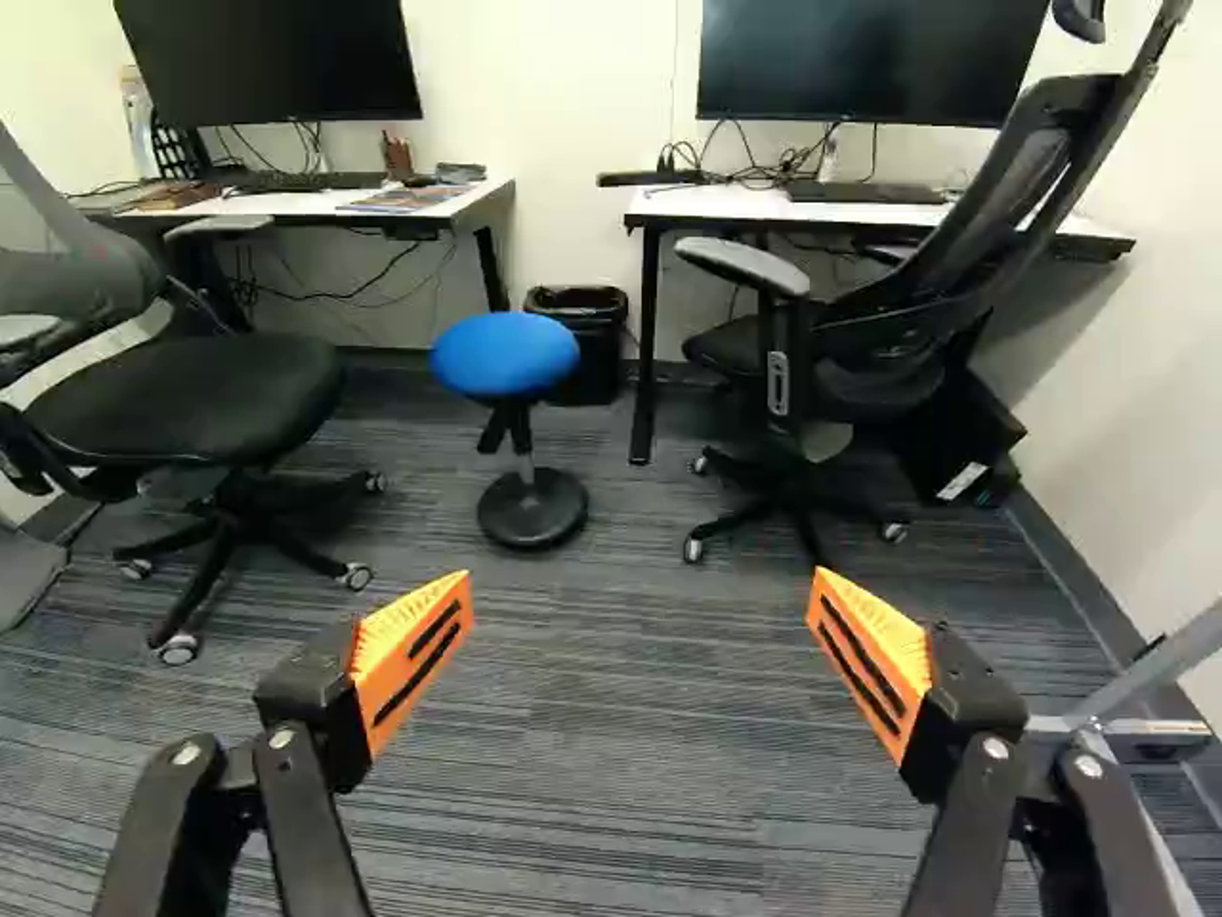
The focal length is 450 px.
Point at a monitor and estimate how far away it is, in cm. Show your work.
Location: (892, 62)
Endpoints: (701, 63), (1028, 63)
Apparent size = 1028 - 701 = 327 px
Physical size ≈ 80.5 cm
Depth = focal length × physical size / apparent size = 450 × 80.5 / 327 = 110.8 cm
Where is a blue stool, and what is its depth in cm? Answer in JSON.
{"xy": [503, 358], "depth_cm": 92.8}
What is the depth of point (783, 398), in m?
0.87
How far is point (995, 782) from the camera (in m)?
0.10
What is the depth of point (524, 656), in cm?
104.8
